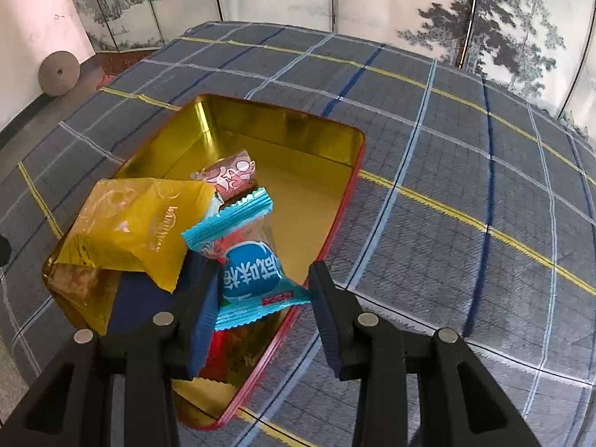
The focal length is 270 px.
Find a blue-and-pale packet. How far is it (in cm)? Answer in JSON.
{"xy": [236, 236], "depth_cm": 11.8}
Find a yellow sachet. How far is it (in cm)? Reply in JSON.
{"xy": [129, 224], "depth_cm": 13.7}
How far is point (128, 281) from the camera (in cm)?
13.4
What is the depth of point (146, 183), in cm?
15.7
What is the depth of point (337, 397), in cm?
13.4
